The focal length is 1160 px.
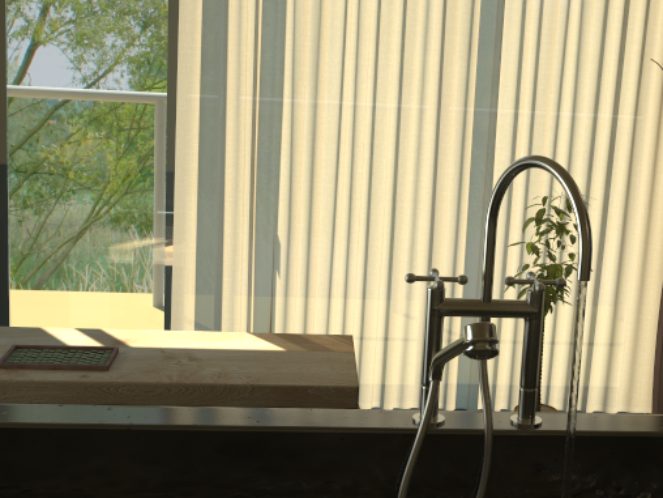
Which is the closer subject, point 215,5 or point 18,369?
point 18,369

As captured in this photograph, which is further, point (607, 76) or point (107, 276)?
point (107, 276)

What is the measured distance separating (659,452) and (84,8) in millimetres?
2828

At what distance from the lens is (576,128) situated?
3.94m

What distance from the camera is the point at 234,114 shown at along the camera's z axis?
155 inches

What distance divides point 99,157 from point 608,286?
1.86 metres

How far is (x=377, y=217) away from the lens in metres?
4.00

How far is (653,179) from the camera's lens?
400 cm

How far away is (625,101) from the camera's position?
12.9 ft

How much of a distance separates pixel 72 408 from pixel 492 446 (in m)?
0.68

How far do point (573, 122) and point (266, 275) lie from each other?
46.7 inches

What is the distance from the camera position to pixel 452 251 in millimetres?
4044

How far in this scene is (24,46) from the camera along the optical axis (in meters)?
4.08

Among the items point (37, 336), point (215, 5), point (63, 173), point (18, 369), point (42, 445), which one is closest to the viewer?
point (42, 445)

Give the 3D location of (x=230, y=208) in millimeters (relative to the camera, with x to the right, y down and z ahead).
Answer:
(-341, -138, 3995)

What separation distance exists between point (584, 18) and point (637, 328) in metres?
1.13

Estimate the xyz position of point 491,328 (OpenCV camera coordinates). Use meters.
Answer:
(0.23, 0.12, 1.67)

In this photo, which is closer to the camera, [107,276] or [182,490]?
[182,490]

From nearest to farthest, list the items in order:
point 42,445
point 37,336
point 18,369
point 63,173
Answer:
point 42,445
point 18,369
point 37,336
point 63,173

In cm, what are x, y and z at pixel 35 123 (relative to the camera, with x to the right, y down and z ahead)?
(-102, -44, 413)

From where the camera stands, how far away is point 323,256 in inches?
159

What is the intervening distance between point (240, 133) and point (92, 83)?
1.91ft

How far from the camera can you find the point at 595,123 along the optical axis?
3.94 metres
